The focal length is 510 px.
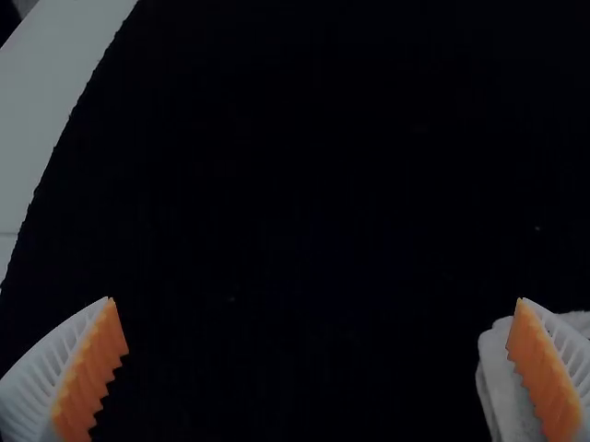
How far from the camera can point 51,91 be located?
1.238ft

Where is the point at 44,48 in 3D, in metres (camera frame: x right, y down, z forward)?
(-0.301, -0.198, 0.437)

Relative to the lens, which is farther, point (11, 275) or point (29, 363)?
point (11, 275)

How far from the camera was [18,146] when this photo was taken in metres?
0.333

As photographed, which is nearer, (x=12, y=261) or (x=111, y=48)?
(x=12, y=261)

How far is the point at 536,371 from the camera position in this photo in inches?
4.17

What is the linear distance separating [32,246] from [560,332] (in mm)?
293

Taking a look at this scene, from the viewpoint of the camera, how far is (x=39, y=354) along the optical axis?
0.094 m

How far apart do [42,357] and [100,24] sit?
18.40 inches

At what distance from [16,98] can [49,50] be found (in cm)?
8.2

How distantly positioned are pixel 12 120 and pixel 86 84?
79 millimetres

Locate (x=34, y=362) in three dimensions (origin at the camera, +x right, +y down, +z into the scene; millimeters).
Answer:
(-64, 29, 92)

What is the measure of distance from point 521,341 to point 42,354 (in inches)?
4.56

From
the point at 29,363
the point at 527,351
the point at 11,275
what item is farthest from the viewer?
the point at 11,275

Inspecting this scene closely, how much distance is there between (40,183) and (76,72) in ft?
0.473

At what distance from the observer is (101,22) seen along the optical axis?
0.454 metres

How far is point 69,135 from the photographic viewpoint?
334 mm

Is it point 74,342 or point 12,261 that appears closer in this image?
point 74,342

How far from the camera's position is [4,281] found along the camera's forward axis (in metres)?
0.258

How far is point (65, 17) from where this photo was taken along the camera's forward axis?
1.567 feet

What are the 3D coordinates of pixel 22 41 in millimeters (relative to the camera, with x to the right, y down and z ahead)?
(-356, -225, 459)

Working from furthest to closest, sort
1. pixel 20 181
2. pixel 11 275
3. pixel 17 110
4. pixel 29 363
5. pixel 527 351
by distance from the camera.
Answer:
1. pixel 17 110
2. pixel 20 181
3. pixel 11 275
4. pixel 527 351
5. pixel 29 363

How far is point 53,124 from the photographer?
1.132 feet
